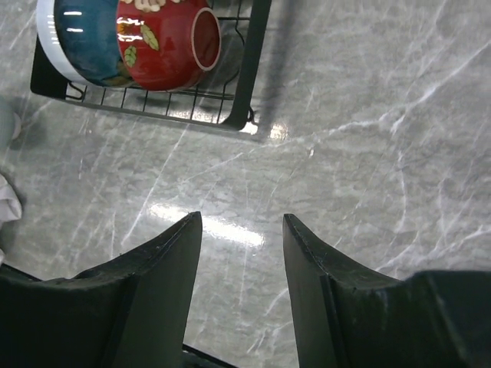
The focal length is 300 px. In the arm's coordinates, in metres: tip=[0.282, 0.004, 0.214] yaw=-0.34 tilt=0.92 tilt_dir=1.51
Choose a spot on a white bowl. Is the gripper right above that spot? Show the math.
White bowl: at (44, 18)
Going straight down, the gripper lands at: (310, 198)
Error right in the picture ≈ -0.243 m
Error up in the picture ≈ 0.183 m
Picture right, in the arm's axes = (cos(yaw), sin(yaw)) = (cos(-0.34), sin(-0.34)) = (0.943, -0.333)
Picture up, in the arm's axes = (-sin(yaw), cos(yaw)) = (0.333, 0.943)
Move = error right × picture right + error up × picture up = -0.243 × (0.943, -0.333) + 0.183 × (0.333, 0.943) = (-0.168, 0.253) m
Goal = tip + move = (0.282, 0.004) + (-0.168, 0.253) = (0.114, 0.257) m
Distance to move = √((-0.168)² + 0.253²) = 0.304 m
Lined up (within 0.02 m)? 0.304 ≥ 0.02, so no
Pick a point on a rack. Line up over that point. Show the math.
Rack: at (219, 103)
Going straight down, the gripper lands at: (310, 198)
Error right in the picture ≈ -0.113 m
Error up in the picture ≈ 0.117 m
Picture right, in the arm's axes = (cos(yaw), sin(yaw)) = (cos(-0.34), sin(-0.34)) = (0.943, -0.333)
Picture up, in the arm's axes = (-sin(yaw), cos(yaw)) = (0.333, 0.943)
Move = error right × picture right + error up × picture up = -0.113 × (0.943, -0.333) + 0.117 × (0.333, 0.943) = (-0.068, 0.148) m
Goal = tip + move = (0.282, 0.004) + (-0.068, 0.148) = (0.214, 0.152) m
Distance to move = √((-0.068)² + 0.148²) = 0.163 m
Lined up before the move (within 0.02 m)? 0.163 ≥ 0.02, so no
